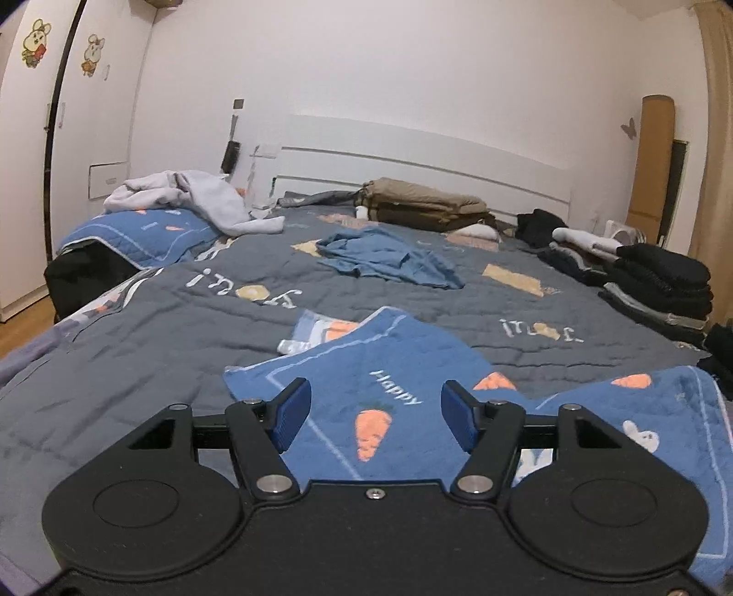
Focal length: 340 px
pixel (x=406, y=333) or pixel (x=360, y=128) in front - pixel (x=406, y=333)
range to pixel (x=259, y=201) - 6 ft
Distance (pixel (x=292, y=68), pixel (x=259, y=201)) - 3 ft
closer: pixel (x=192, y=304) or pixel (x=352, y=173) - pixel (x=192, y=304)
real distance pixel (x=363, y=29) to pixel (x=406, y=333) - 6 ft
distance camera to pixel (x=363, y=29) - 5 ft
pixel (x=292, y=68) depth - 5 ft
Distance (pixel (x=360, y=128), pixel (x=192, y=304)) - 5 ft
